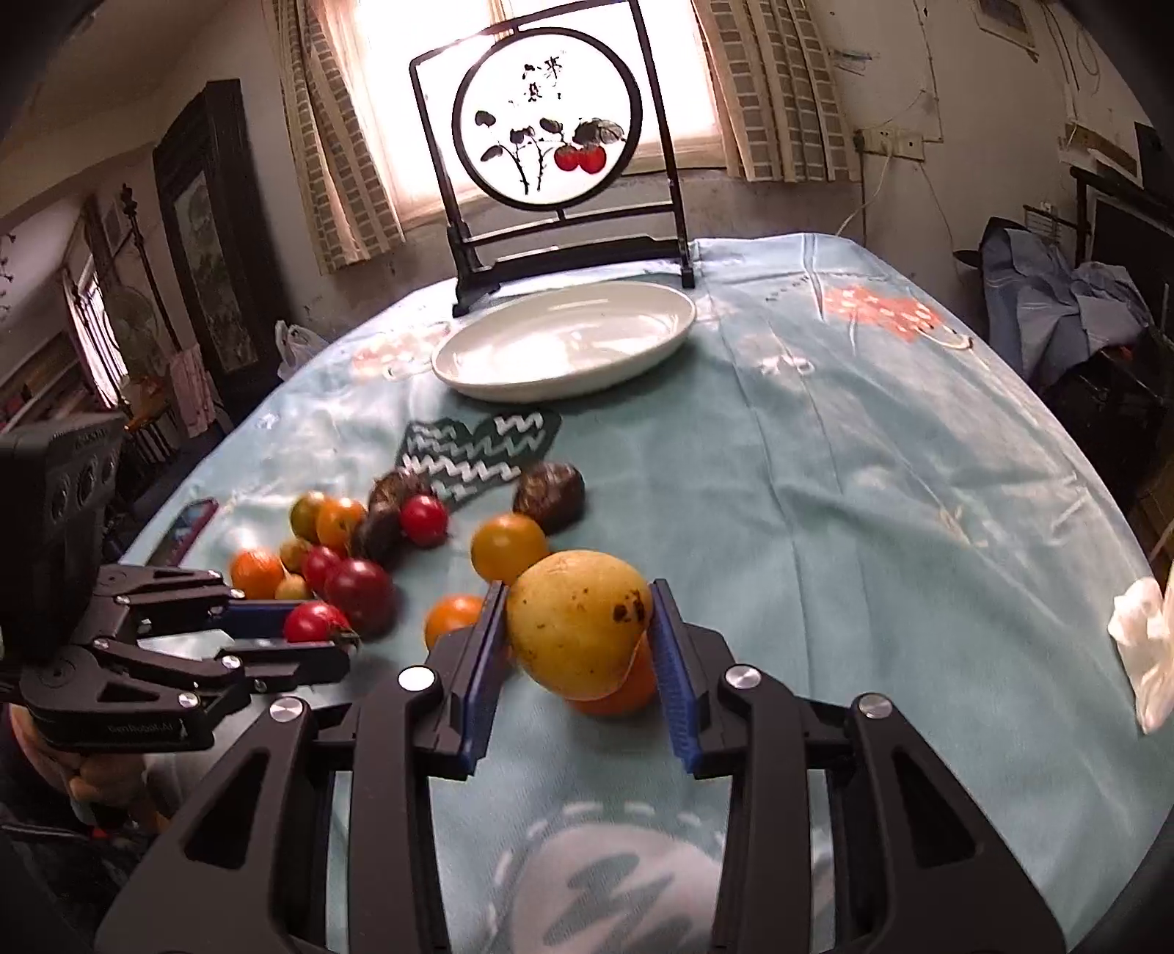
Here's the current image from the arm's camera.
Do you know how wide the yellow fruit at (577, 610) is?

34mm

Between the red tomato at (422, 518) and the yellow fruit at (577, 610), which is further from where the shot was taken?

The red tomato

The orange at (637, 690) or the white plate, farther from camera?

The white plate

